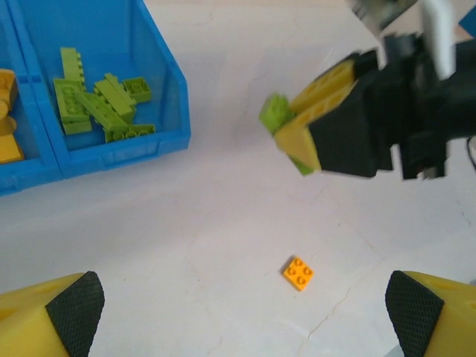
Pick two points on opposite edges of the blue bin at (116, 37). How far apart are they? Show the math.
True size ≈ 15.4 cm
Edge pixels: (33, 92), (170, 52)
Size in the image = √((170 − 33)² + (92 − 52)²) = 143 px
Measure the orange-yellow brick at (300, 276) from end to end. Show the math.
True size ≈ 3.0 cm
Edge pixels: (289, 265), (307, 283)
Size in the image = √((307 − 289)² + (283 − 265)²) = 25 px
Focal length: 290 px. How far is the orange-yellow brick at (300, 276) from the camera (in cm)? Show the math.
Depth = focal length × true size / size in the image = 290 × 3.0 / 25 = 34.8 cm
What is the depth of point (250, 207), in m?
0.408
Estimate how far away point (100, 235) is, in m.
0.331
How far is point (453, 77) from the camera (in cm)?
14.8
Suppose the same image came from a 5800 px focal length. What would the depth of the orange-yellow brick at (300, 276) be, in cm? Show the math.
Depth = focal length × true size / size in the image = 5800 × 3.0 / 25 = 696.0 cm
